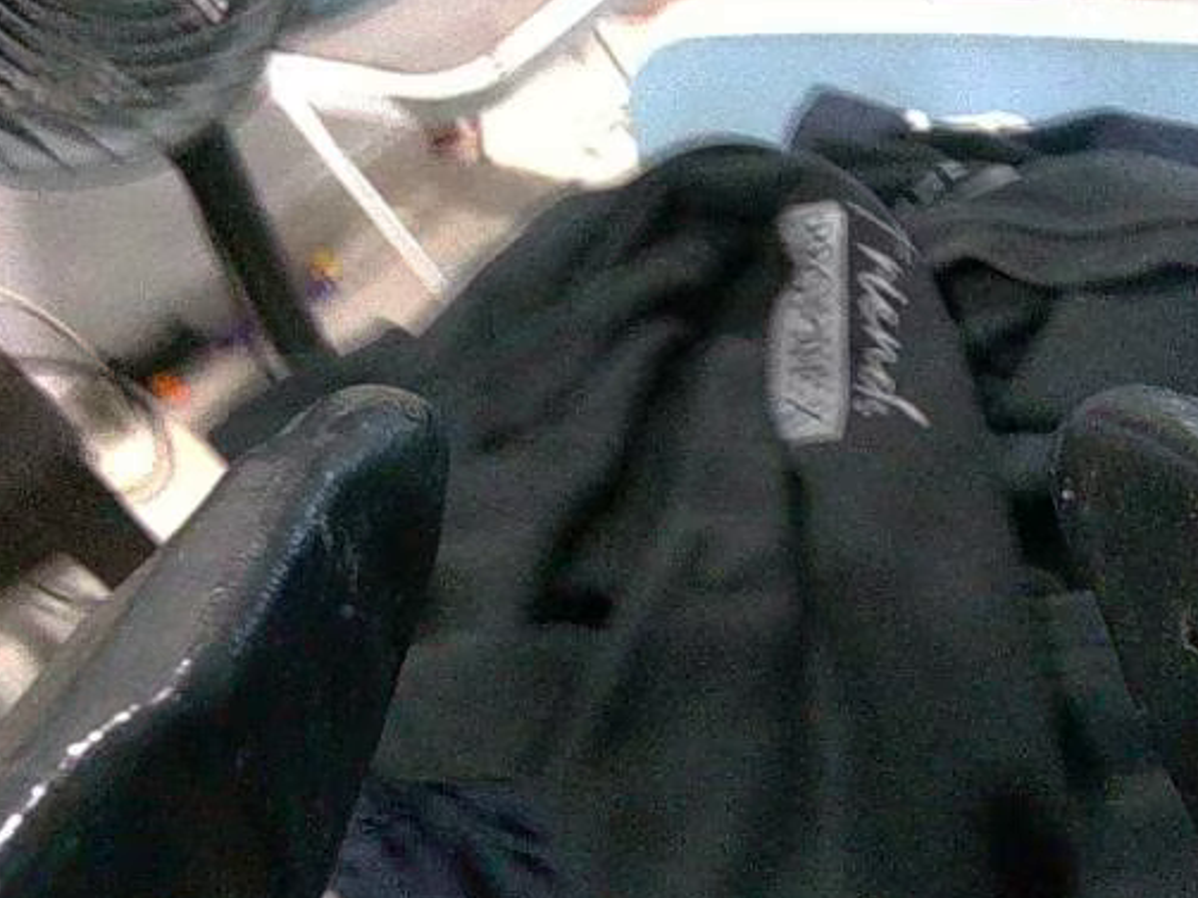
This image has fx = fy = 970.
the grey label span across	18 mm
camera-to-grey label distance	214 mm
